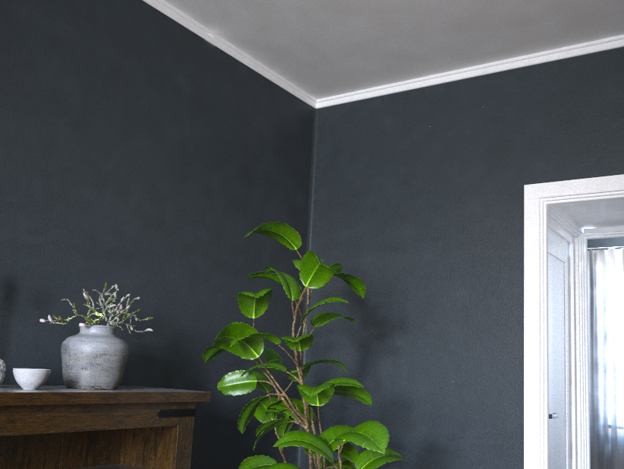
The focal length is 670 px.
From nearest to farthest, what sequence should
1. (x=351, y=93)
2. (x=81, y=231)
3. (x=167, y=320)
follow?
(x=81, y=231) → (x=167, y=320) → (x=351, y=93)

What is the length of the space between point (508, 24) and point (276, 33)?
3.85 ft

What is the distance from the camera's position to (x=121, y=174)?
303cm

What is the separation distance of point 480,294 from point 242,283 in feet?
4.21

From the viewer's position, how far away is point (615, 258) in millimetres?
7500

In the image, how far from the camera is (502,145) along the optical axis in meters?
3.64

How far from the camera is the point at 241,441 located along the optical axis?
3.57 metres

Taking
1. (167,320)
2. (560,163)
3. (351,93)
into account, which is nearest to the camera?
(167,320)

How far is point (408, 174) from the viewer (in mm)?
3932

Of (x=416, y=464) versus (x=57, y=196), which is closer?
(x=57, y=196)

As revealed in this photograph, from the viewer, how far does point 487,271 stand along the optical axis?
3.55 metres

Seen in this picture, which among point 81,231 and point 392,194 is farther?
point 392,194

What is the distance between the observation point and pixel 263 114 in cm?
393

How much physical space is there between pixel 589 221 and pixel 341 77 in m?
1.71

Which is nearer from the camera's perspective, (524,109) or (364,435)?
(364,435)

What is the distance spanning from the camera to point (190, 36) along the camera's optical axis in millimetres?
3476

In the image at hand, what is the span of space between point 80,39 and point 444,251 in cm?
211

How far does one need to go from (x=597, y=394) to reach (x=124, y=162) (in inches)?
244

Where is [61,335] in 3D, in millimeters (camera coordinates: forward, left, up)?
(2715, 1007, -407)

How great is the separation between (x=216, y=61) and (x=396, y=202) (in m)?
1.28

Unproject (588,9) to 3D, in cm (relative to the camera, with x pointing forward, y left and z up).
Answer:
(317, -130, 105)

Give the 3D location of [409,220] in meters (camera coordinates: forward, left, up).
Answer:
(3.87, -0.56, 0.08)

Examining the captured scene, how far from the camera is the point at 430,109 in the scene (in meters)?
3.94
